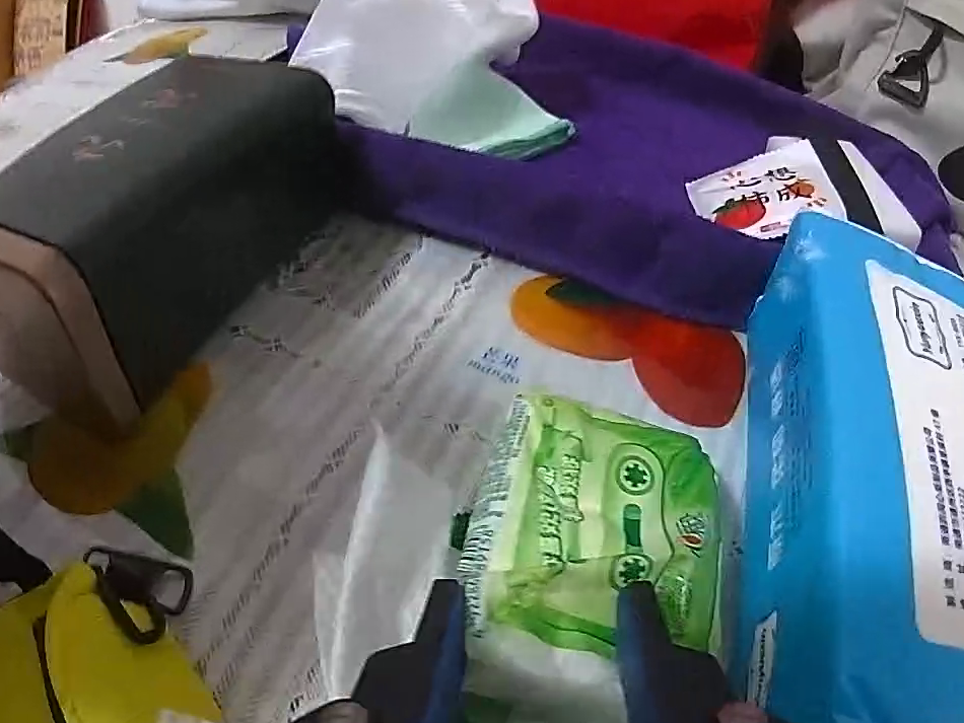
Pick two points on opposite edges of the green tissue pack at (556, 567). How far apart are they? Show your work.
True span ≈ 5.3 cm
Edge pixels: (461, 551), (718, 596)
Apparent span = √((718 − 461)² + (596 − 551)²) = 261 px
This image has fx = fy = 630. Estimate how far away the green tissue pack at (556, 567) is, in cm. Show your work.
Distance = focal length × true span / apparent span = 630 × 5.3 / 261 = 12.8 cm
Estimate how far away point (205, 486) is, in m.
0.148
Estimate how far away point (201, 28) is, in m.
0.331
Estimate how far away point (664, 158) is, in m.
0.287
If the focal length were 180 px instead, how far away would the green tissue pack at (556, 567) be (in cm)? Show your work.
Distance = focal length × true span / apparent span = 180 × 5.3 / 261 = 3.7 cm
